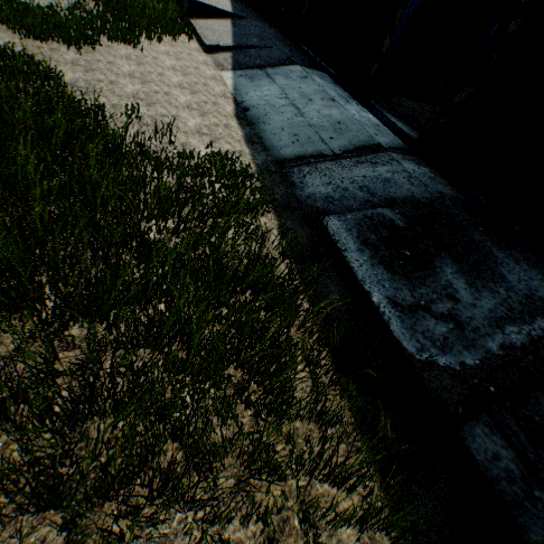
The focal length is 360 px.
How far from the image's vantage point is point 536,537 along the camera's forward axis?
2.87 m

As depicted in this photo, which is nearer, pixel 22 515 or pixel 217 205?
pixel 22 515

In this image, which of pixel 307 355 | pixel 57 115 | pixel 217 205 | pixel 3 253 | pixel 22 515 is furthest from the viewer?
pixel 57 115

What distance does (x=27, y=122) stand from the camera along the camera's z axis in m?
4.22

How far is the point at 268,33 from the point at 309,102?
17.4ft

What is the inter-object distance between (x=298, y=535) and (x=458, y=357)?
2.40m

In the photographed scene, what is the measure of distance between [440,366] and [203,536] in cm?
250

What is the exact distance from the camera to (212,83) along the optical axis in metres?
8.05

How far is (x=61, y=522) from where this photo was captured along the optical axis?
220 centimetres

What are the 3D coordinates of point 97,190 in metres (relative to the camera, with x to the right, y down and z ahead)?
(-1.83, -0.87, 3.67)

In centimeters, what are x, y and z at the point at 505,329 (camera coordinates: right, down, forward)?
(270, 64, 425)

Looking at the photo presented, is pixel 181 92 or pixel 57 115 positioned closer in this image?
pixel 57 115

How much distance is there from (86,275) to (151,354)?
32.9 inches

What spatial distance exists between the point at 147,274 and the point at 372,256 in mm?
2890

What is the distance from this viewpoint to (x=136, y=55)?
7.66 meters

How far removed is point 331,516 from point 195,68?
358 inches

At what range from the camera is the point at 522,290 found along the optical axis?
186 inches

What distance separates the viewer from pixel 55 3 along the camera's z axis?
777 cm

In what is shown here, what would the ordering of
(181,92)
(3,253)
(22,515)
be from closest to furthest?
(22,515), (3,253), (181,92)

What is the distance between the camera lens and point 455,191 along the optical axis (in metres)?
6.39

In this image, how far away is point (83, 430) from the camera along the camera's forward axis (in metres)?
2.53

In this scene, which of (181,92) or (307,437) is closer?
(307,437)

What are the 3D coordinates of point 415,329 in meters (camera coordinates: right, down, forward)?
(1.60, 0.61, 4.08)
